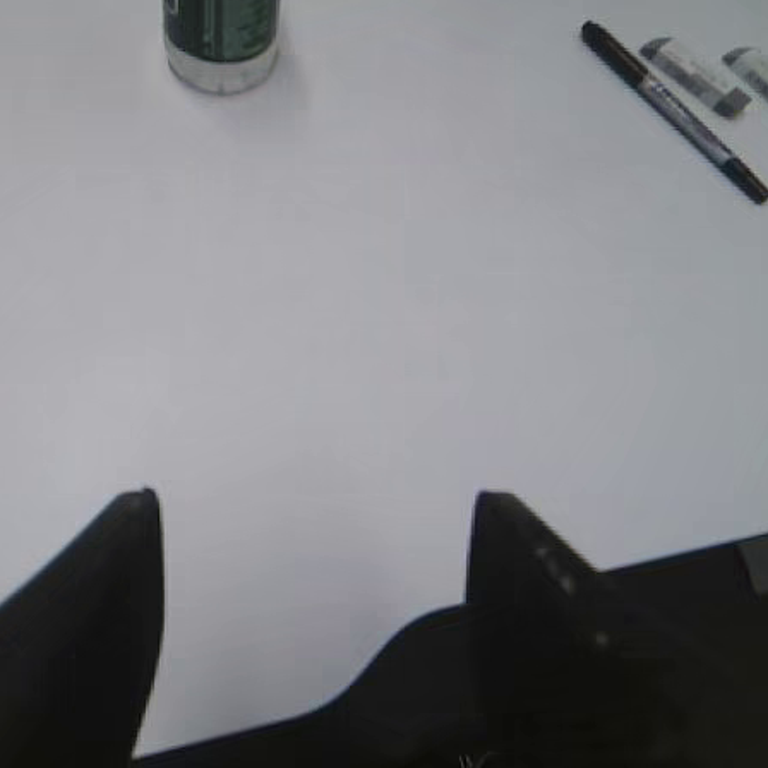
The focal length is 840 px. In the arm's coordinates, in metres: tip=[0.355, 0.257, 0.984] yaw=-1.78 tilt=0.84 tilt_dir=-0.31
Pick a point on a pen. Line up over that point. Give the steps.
Pen: pixel (676, 112)
Where the gripper would land: (235, 673)
Offset right in the image: about 0.226 m
Offset up in the image: about 0.286 m
Image right, in the arm's axes = (cos(yaw), sin(yaw)) = (cos(-1.78), sin(-1.78)) = (-0.208, -0.978)
Image up, in the arm's axes = (-sin(yaw), cos(yaw)) = (0.978, -0.208)
Move = offset right * image right + offset up * image up = 0.226 * (-0.208, -0.978) + 0.286 * (0.978, -0.208) = (0.233, -0.281) m
New position = tip + move = (0.355, 0.257) + (0.233, -0.281) = (0.588, -0.024) m
Distance to move = sqrt(0.233^2 + (-0.281)^2) = 0.365 m
Already lined up (within 0.02 m)? 0.365 >= 0.02, so no
